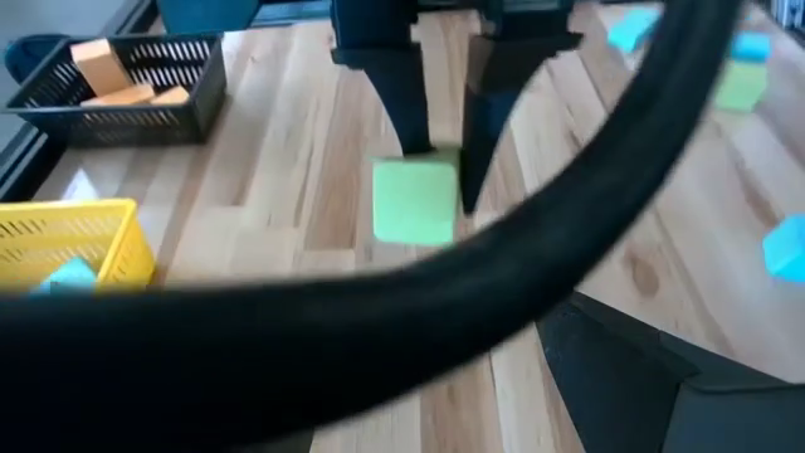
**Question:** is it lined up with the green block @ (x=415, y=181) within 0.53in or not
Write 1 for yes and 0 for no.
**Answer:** 0

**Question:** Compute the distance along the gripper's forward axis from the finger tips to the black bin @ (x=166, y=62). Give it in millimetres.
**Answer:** Approximately 325mm.

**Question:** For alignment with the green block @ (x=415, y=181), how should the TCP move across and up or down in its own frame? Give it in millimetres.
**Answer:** Left by 7mm; up by 26mm.

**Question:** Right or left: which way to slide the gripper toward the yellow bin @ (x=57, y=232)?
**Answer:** Left.

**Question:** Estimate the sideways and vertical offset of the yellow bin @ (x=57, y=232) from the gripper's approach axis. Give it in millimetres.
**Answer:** Left by 248mm; down by 39mm.

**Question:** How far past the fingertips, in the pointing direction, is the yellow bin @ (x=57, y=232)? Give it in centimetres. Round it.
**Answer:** Approximately 16cm.

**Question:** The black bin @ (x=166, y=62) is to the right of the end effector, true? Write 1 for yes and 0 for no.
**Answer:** 0

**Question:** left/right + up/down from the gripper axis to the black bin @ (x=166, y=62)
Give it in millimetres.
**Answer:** Left by 243mm; up by 75mm.

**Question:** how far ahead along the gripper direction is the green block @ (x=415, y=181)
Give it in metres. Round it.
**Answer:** Approximately 0.03m.

